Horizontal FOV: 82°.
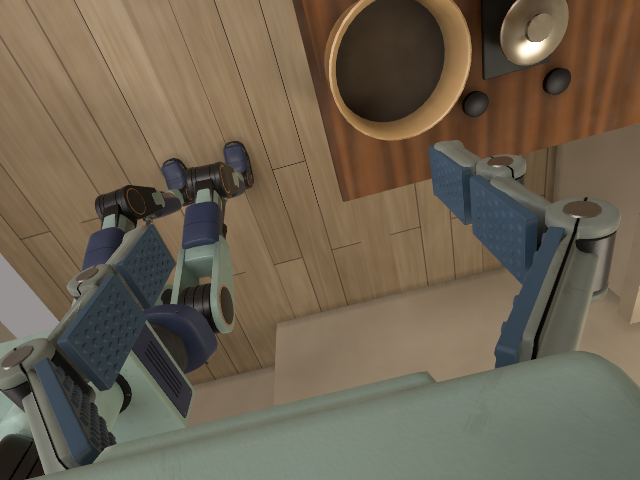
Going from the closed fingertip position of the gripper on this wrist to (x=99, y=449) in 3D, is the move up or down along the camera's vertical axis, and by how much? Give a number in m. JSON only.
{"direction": "down", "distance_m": 0.057}

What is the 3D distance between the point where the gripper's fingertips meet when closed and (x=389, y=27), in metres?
0.46

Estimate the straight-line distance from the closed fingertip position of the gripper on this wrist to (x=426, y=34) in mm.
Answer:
482

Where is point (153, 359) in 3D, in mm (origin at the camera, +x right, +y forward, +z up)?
(-268, 590, -193)

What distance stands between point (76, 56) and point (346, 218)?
3.740 ft

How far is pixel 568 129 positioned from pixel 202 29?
1124mm

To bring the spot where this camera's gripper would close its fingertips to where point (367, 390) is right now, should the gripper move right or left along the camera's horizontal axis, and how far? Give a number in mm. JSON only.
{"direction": "right", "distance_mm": 19}

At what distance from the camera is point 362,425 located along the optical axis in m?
0.04

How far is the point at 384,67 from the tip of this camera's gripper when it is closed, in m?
0.46

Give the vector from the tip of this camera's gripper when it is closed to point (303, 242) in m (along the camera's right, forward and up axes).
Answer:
(-0.063, 1.496, -0.024)

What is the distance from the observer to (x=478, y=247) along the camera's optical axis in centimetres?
175.1

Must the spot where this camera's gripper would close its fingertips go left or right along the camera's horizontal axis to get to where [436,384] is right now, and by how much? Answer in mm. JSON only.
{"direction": "right", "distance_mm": 26}

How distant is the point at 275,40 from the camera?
1249 millimetres

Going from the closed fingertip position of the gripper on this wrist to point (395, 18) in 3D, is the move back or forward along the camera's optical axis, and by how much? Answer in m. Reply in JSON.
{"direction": "forward", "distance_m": 0.342}

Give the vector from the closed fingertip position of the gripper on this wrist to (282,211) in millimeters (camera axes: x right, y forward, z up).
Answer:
(-150, 1409, 110)

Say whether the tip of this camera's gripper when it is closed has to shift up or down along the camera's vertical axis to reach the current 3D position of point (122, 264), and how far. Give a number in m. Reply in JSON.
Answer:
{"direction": "down", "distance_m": 0.022}

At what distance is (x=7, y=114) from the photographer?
130.5 cm

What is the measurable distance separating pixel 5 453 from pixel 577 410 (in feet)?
1.92

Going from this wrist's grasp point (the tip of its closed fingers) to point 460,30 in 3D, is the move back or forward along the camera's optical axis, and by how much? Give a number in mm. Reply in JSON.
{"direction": "forward", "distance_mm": 299}

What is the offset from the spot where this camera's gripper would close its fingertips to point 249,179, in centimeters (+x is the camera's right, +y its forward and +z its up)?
(-25.6, 121.8, 21.6)
